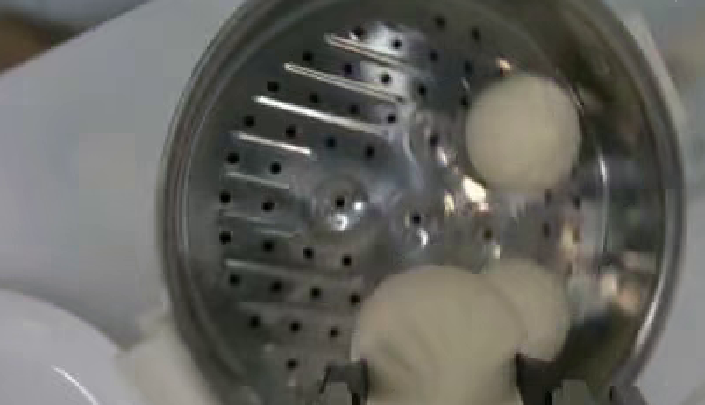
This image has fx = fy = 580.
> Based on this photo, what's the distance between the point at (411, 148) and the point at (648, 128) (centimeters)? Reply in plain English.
In the real scene, the point at (411, 148) and the point at (648, 128) are separated by 14.4 cm, point to point.
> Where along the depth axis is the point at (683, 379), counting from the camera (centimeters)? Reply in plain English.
The camera is separated from the point at (683, 379) by 57.8 cm.
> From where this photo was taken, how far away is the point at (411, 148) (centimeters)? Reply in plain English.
The point at (411, 148) appears at a camera distance of 36.7 cm.
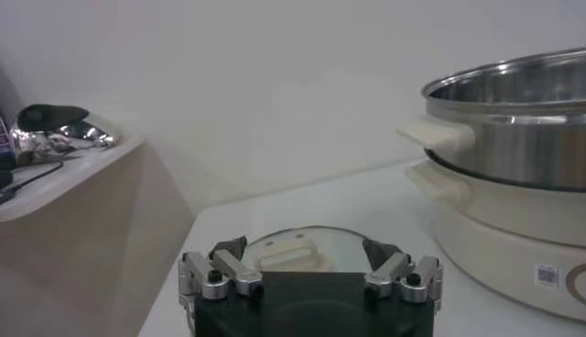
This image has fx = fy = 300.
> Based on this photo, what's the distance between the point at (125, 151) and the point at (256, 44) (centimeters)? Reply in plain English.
In the real scene, the point at (125, 151) and the point at (256, 44) are separated by 33.1 cm, point to point.
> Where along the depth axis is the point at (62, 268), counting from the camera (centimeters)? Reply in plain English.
The camera is separated from the point at (62, 268) by 75.7 cm.
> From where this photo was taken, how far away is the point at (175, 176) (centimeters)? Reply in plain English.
The point at (175, 176) appears at a camera distance of 69.3 cm.
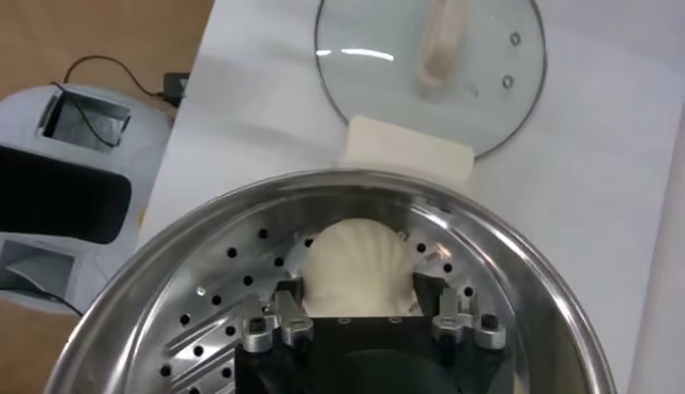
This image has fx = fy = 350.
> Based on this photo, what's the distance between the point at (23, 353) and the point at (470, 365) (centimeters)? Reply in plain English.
In the real scene, the point at (23, 353) and the point at (470, 365) are separated by 140.0 cm, point to point.
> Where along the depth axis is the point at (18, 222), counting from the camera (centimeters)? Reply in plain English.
The camera is separated from the point at (18, 222) by 69.2 cm.
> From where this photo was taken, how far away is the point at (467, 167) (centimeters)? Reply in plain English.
The point at (467, 167) appears at a camera distance of 22.4 cm.
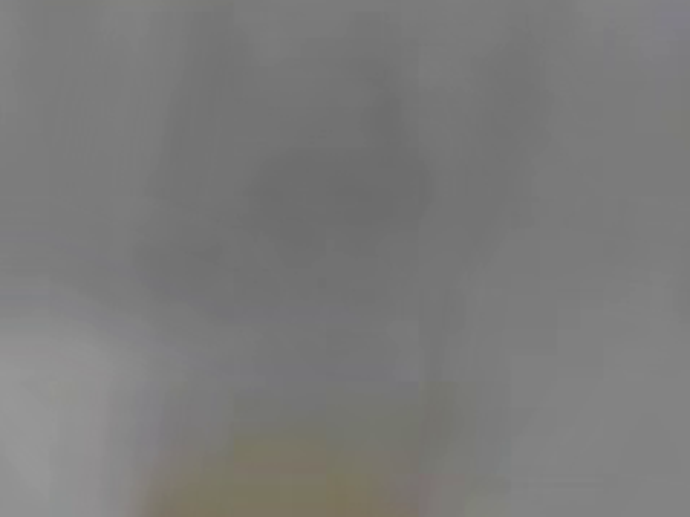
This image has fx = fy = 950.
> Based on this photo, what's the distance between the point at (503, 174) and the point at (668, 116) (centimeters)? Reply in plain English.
In the real scene, the point at (503, 174) and the point at (668, 116) are separated by 4.5 cm, point to point.
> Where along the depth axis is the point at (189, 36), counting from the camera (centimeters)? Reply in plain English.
The camera is separated from the point at (189, 36) by 23.0 cm.
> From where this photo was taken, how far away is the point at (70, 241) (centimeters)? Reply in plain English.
The point at (70, 241) appears at a camera distance of 22.3 cm.
